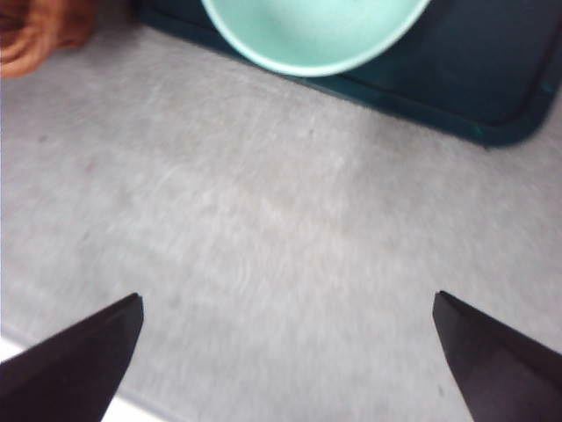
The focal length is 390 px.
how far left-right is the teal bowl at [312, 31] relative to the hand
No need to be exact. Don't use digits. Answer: Fourteen millimetres right
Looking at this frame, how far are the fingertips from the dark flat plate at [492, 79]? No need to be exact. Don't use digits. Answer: One hundred eighty-one millimetres
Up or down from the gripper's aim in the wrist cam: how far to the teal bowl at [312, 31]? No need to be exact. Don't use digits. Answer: Eighty-six millimetres up
